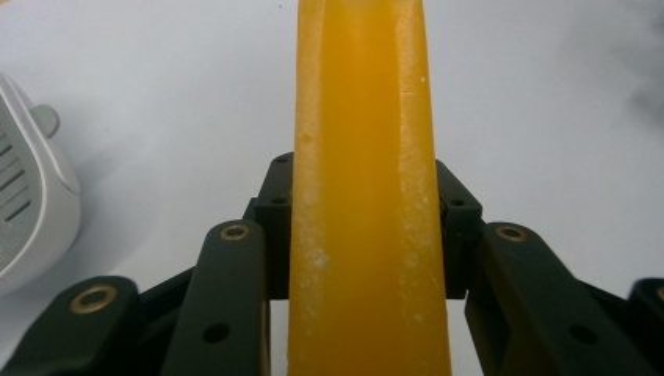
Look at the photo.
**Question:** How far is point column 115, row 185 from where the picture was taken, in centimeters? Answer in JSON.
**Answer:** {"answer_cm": 20.7}

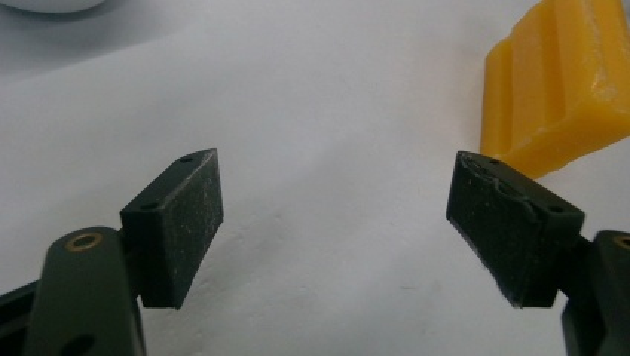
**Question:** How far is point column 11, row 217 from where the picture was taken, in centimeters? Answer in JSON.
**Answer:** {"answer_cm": 12.1}

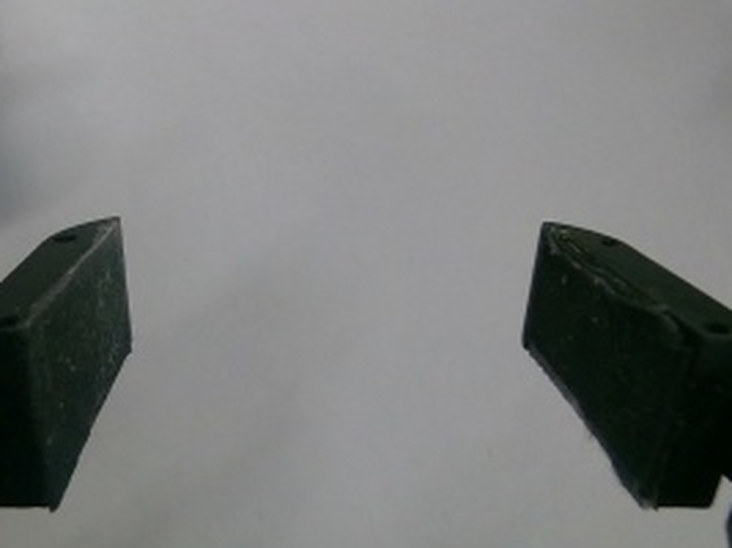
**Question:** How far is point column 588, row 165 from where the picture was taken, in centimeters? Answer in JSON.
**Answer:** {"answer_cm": 28.9}

